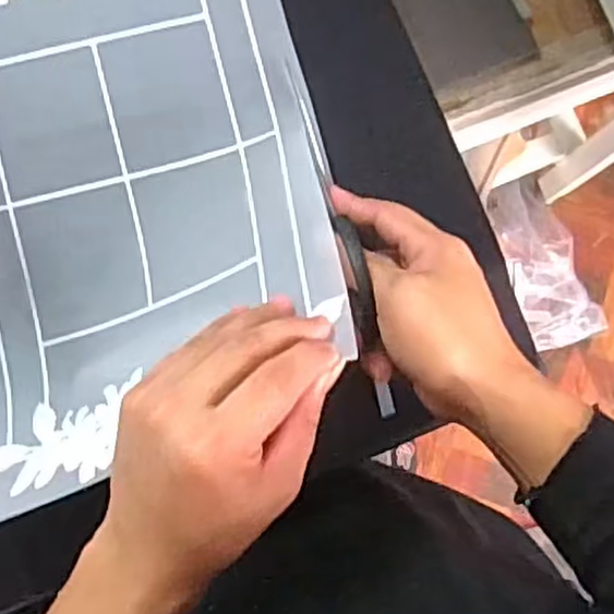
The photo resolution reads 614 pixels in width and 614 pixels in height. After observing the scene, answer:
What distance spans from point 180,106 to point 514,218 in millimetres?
992

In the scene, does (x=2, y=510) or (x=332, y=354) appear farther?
(x=2, y=510)

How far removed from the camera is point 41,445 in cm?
42.8

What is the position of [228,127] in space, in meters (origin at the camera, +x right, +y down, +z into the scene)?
(-0.051, -0.113, 0.495)

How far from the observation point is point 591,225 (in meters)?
1.48

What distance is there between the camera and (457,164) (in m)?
0.51

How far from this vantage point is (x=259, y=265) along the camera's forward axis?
432 millimetres

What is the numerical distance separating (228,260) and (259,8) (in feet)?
0.57

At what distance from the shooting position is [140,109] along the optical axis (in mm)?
495

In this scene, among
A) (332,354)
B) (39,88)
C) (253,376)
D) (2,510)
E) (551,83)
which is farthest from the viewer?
(551,83)

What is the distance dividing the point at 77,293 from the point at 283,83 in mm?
187

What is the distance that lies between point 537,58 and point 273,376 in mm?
424

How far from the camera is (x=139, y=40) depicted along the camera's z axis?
0.50 meters

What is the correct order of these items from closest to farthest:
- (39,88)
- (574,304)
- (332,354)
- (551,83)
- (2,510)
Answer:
(332,354)
(2,510)
(39,88)
(551,83)
(574,304)

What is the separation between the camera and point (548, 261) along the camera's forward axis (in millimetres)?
1415

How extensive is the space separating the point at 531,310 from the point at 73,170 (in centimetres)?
109.0

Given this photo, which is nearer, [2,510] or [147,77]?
[2,510]

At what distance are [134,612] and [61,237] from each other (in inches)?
9.87

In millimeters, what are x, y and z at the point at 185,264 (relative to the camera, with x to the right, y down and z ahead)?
(-75, -25, 466)

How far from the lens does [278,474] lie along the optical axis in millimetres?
336

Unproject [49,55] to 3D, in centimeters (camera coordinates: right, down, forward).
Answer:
(-16.6, -16.0, 49.7)

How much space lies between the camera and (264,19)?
51.1 cm

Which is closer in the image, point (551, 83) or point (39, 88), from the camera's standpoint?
point (39, 88)
